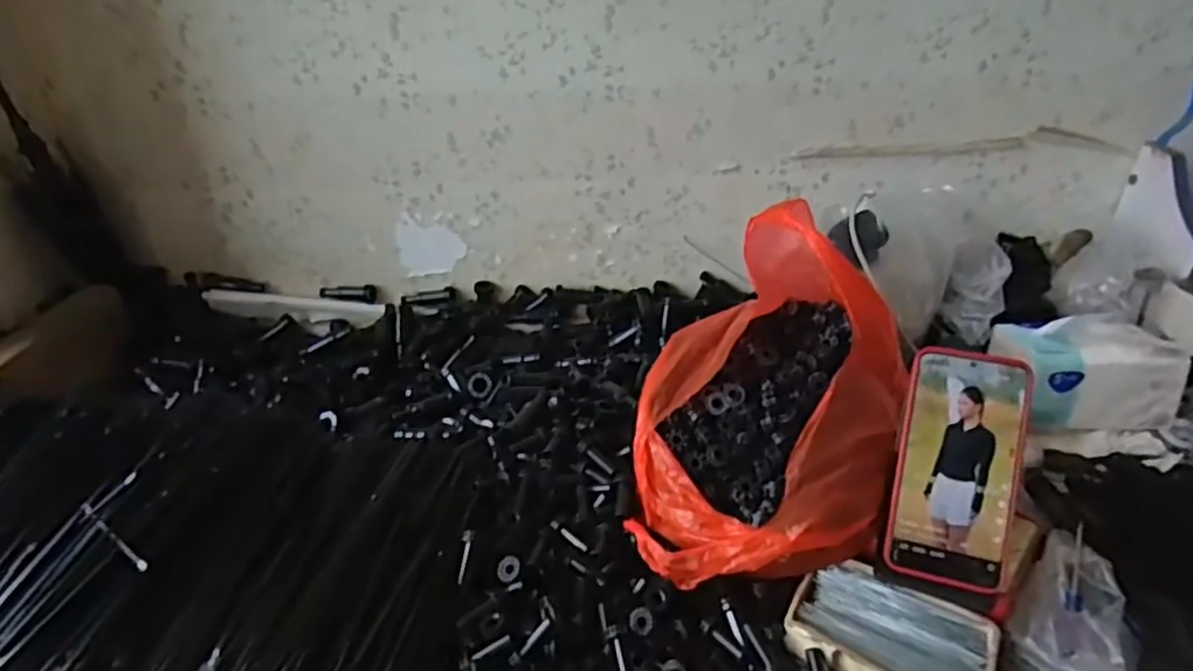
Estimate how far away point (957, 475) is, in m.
0.491
